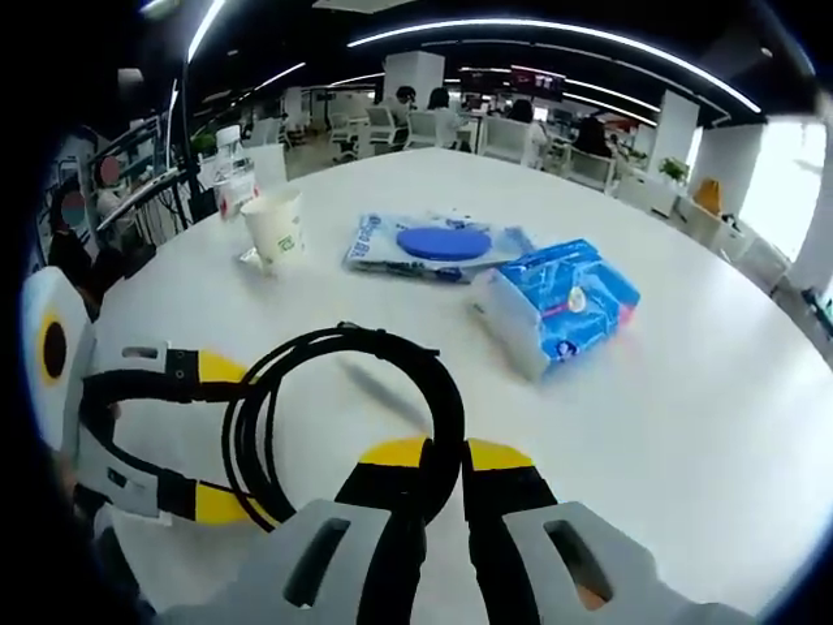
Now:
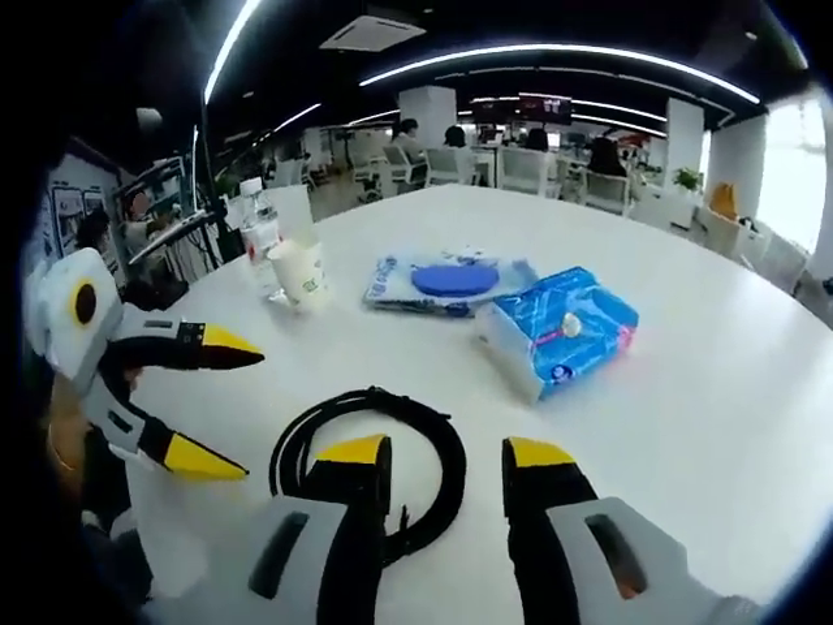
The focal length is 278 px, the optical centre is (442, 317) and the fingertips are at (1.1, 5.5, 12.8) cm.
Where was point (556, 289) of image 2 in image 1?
[563, 261]
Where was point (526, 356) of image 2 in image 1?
[533, 329]
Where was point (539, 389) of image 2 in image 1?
[544, 366]
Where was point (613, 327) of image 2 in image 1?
[615, 305]
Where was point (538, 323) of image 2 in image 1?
[544, 295]
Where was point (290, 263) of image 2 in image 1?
[265, 219]
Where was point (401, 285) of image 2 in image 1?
[385, 246]
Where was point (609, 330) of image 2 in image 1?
[611, 308]
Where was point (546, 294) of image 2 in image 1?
[553, 265]
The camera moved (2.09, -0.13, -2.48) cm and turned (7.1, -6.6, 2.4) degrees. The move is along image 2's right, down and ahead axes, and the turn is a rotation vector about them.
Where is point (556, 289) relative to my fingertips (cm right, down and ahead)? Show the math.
Same point in image 1: (563, 261)
Lens distortion: small
With the camera's turn undone = (563, 261) rotated by (-7.1, 6.6, -2.4) degrees = (599, 288)
Shift in x = 599 - 556 = 43 px
Pixels from centre = 599 - 442 = 157 px
Depth = (focal length · move right - pixels from centre · move ahead) / shift = (278 · 2.09 - 157 · (-2.48)) / 43 = (581.02 - (-389.36)) / 43 = 970.38 / 43 = 22.6 cm
Right of the camera ≈ 9.9 cm
Down from the camera ≈ -2.4 cm
Offset = (right, down, depth) - fingertips = (9.9, -2.4, 22.6) - (1.1, 5.5, 12.8) = (8.8, -7.9, 9.8) cm
Between the fingers? no
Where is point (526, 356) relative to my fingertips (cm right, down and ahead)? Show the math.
Same point in image 1: (533, 329)
Lens distortion: small
With the camera's turn undone = (533, 329) rotated by (-7.1, 6.6, -2.4) degrees = (573, 361)
Shift in x = 573 - 526 = 47 px
Pixels from centre = 573 - 442 = 131 px
Depth = (focal length · move right - pixels from centre · move ahead) / shift = (278 · 2.09 - 131 · (-2.48)) / 47 = (581.02 - (-324.88)) / 47 = 905.9 / 47 = 19.3 cm
Right of the camera ≈ 6.0 cm
Down from the camera ≈ 2.8 cm
Offset = (right, down, depth) - fingertips = (6.0, 2.8, 19.3) - (1.1, 5.5, 12.8) = (4.9, -2.7, 6.5) cm
Between the fingers? no
